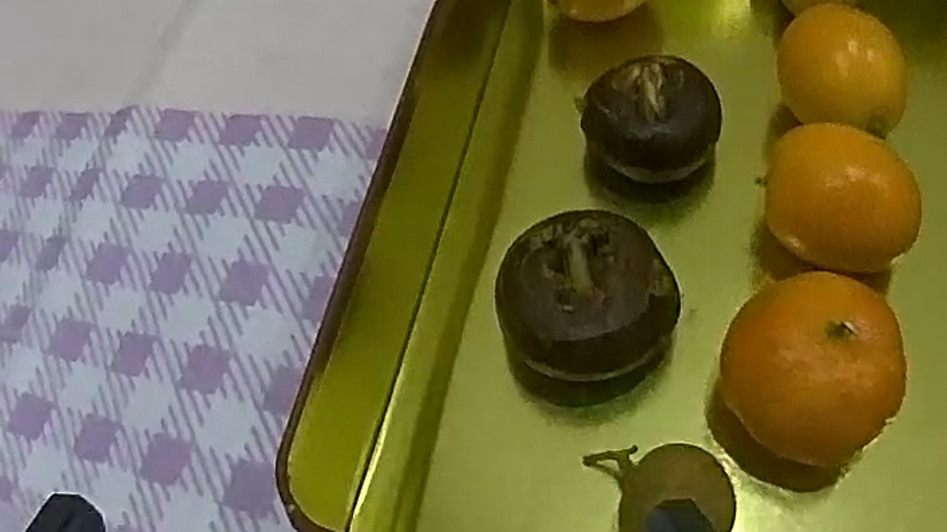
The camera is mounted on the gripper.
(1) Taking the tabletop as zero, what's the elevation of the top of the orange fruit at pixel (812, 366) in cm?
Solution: Its top is 3.4 cm up.
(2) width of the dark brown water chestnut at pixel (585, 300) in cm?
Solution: My estimate is 4.0 cm.
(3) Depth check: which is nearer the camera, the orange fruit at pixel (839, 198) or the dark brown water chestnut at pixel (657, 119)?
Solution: The orange fruit, it seems.
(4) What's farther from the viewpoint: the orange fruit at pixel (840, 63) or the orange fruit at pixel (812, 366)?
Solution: The orange fruit at pixel (840, 63) is the more distant one.
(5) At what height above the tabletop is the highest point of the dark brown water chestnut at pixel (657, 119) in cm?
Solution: Its top is 2.4 cm up.
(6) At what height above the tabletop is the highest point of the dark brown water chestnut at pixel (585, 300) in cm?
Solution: Its top is 3.0 cm up.
